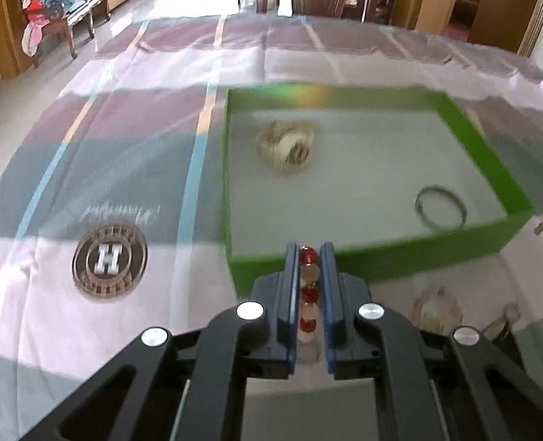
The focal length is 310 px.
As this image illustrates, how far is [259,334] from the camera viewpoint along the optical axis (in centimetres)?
7.9

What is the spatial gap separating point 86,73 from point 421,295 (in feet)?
2.060

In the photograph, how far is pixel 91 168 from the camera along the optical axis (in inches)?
12.92

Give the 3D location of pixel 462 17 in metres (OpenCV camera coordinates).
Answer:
(2.447, -2.564, 2.789)

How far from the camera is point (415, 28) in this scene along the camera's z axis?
1.805 meters

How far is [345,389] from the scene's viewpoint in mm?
207

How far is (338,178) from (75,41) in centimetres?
345.4

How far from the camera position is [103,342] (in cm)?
21.8

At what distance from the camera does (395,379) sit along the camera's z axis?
56mm

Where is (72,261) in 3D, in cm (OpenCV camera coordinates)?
(-19.6, 4.8, 25.7)

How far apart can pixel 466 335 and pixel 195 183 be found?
0.971 feet

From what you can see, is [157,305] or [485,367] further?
[157,305]

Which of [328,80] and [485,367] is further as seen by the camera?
[328,80]

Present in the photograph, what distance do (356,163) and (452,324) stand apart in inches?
8.10

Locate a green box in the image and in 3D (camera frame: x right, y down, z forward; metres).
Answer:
(478, 153), at (0.232, -0.069, 0.285)

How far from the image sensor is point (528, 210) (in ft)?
0.700

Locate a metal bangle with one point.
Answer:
(440, 207)

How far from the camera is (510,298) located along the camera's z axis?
0.788 ft

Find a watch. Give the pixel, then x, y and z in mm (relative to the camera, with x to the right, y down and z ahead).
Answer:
[289,147], at (17, -73, 303)
